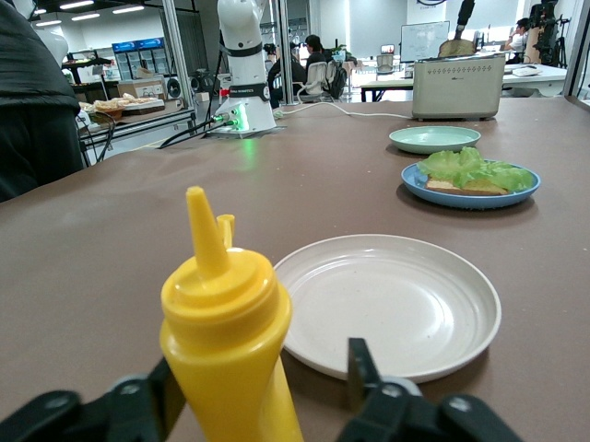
What does the arm have to do, in the gripper's frame, to bring its fingertips to the blue plate seen at (470, 201)? (Unit: centimeters)
Answer: right: 24.8 centimetres; up: 5.1 centimetres; forward: 32.2 centimetres
depth of the yellow squeeze bottle seen at (231, 342)
(Unit: centimeters)
Answer: 10.5 centimetres
Where do I need to move, side to side and up and down, to be pointing at the yellow squeeze bottle seen at (231, 342)? (Unit: centimeters)
Answer: left: 0.9 centimetres; up: 3.1 centimetres
